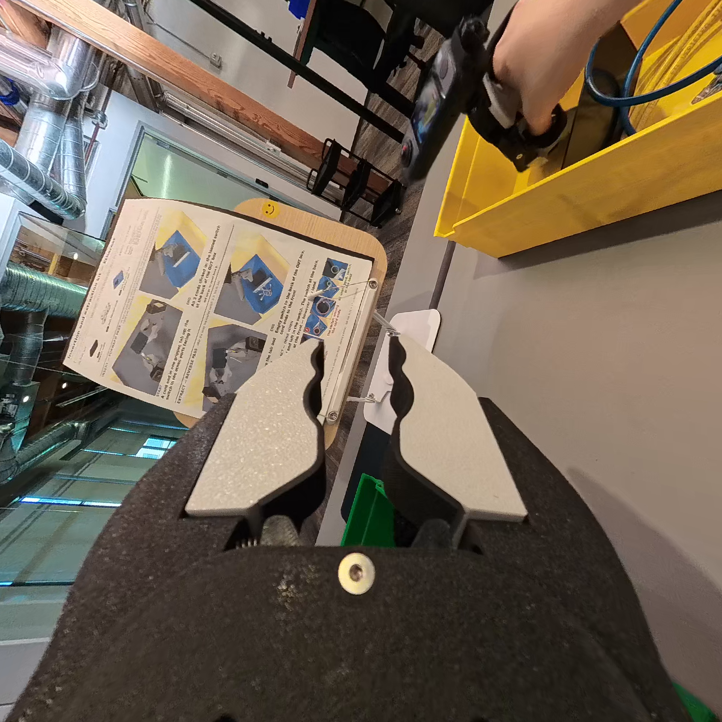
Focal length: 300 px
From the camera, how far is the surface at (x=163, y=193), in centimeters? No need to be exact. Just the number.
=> 389
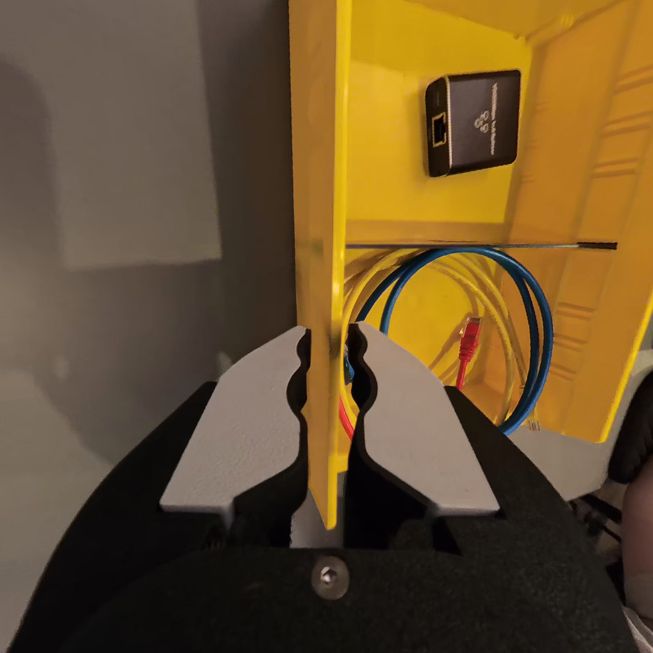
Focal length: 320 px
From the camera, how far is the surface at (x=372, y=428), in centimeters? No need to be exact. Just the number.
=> 8
